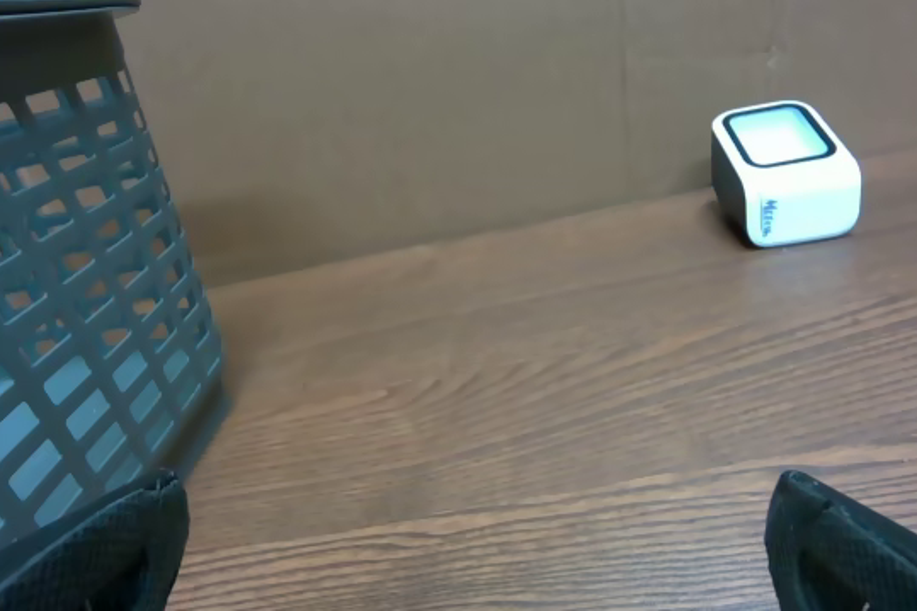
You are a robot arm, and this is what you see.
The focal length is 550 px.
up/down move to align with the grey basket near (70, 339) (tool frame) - down by 0.06 m
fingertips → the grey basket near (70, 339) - 0.26 m
